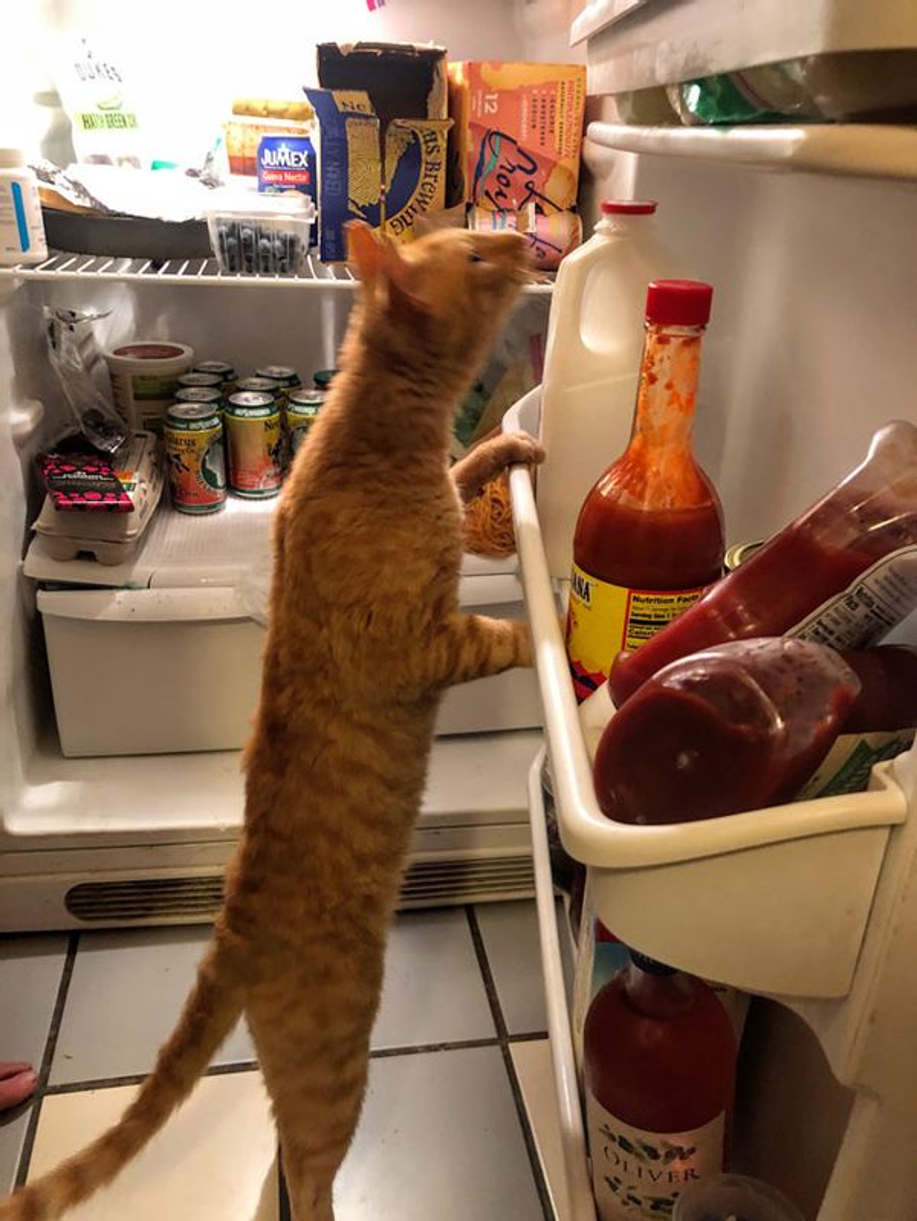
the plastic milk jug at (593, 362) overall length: 259 mm
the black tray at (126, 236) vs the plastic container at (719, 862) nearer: the plastic container
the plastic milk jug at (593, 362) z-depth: 980 mm
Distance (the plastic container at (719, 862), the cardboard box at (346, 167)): 921 mm
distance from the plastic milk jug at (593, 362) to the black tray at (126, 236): 643 mm
